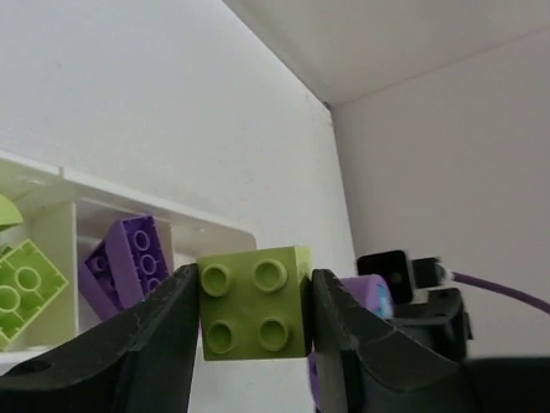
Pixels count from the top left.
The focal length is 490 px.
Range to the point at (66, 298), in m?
0.268 m
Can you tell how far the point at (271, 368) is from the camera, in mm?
500 mm
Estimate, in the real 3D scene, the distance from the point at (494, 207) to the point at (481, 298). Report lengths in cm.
14.8 cm
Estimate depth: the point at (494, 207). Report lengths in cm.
77.8 cm
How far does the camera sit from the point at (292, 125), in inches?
28.8 in
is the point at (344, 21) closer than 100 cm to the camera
Yes
